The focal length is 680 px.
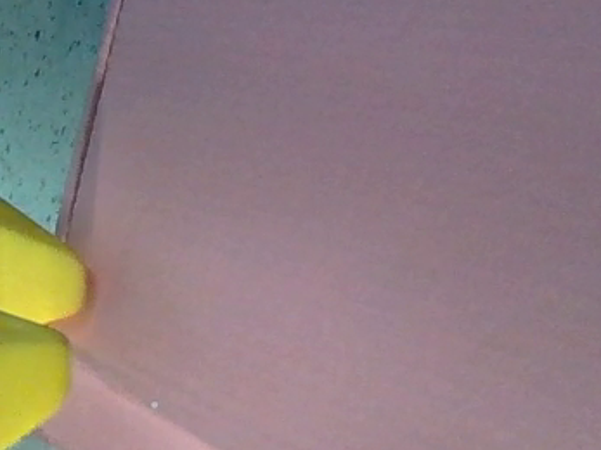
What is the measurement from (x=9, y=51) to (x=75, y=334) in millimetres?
148

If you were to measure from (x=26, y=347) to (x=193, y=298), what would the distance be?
0.046m

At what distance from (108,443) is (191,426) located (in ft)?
0.106

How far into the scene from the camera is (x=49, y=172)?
0.251 metres

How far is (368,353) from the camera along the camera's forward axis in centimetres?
12.8

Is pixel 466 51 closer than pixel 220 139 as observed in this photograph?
Yes

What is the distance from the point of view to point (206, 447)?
5.82 inches

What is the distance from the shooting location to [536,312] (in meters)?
0.110

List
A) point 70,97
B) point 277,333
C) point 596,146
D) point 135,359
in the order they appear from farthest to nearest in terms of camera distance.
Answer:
point 70,97
point 135,359
point 277,333
point 596,146

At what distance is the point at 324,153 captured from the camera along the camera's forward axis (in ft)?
0.465

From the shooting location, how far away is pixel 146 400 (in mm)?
162

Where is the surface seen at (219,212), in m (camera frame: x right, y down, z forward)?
(-0.019, -0.003, 0.157)

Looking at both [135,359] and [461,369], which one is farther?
[135,359]

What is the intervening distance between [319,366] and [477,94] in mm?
59

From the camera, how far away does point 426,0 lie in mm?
136

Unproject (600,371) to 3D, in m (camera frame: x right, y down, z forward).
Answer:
(0.047, 0.023, 0.103)

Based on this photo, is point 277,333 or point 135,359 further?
point 135,359

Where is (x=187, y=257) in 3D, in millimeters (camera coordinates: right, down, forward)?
(-27, 8, 161)

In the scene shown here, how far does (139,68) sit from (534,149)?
4.29 inches

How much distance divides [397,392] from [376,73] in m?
0.063

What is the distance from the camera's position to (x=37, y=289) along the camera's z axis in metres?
0.171

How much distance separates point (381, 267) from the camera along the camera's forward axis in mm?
129

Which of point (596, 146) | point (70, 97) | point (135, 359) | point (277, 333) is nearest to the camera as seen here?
point (596, 146)
